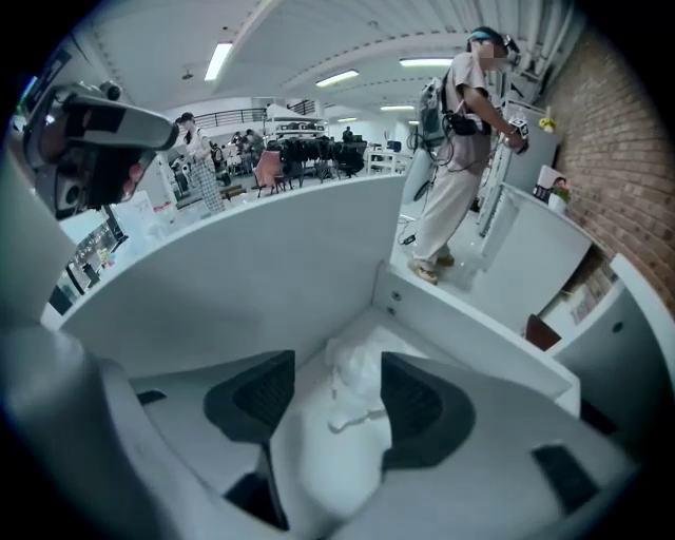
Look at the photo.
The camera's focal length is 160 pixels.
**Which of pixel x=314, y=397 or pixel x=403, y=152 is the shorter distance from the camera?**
pixel x=314, y=397

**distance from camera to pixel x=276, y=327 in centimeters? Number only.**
11.5

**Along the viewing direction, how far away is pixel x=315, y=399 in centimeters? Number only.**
14.1

